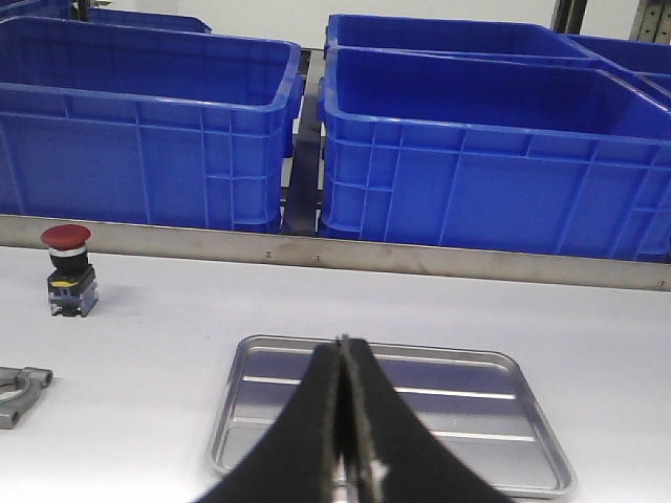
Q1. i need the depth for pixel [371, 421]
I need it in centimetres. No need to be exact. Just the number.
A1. 8

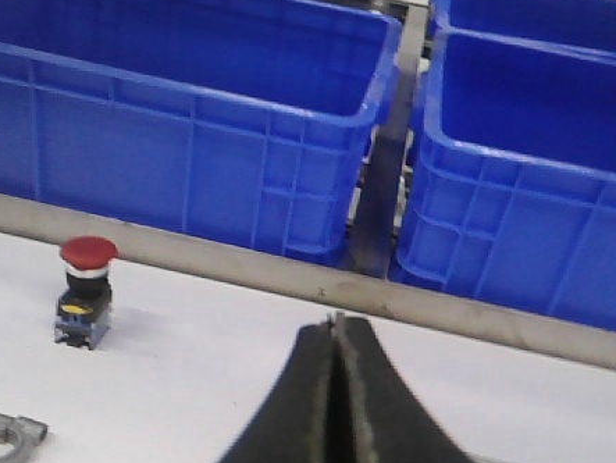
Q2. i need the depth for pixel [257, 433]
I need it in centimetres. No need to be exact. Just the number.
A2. 8

